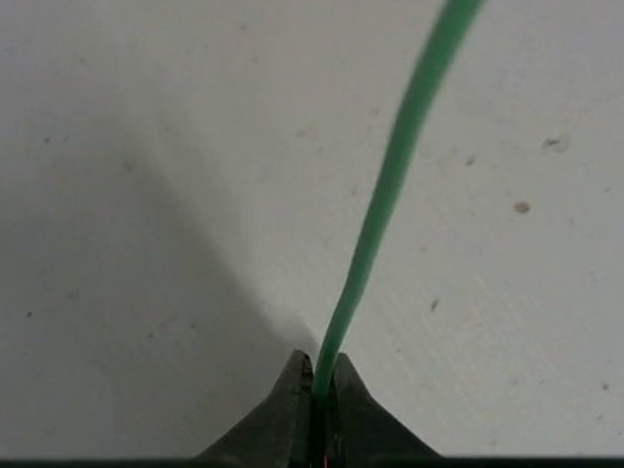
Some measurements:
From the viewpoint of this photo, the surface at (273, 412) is 4 in away.
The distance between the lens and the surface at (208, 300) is 6 in.
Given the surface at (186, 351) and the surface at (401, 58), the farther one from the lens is the surface at (401, 58).
